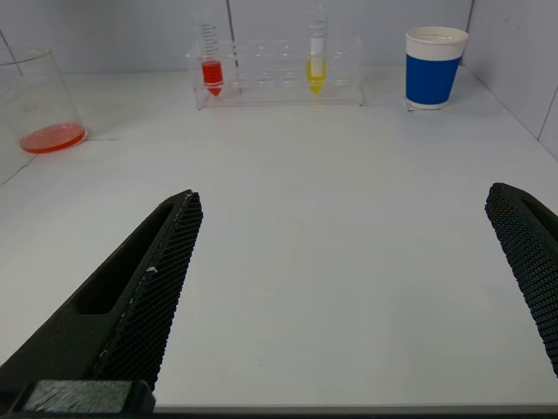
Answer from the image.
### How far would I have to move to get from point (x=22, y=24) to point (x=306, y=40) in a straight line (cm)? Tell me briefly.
Best guess: 47.5 centimeters.

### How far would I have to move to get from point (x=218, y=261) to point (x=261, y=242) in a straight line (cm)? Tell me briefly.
Best guess: 3.9 centimeters.

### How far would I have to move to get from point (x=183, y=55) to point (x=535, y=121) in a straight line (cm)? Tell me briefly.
Best guess: 56.4 centimeters.

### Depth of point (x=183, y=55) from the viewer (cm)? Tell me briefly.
About 68.6 centimeters from the camera.

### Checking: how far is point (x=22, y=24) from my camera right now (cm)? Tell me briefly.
Estimated at 67.6 centimeters.

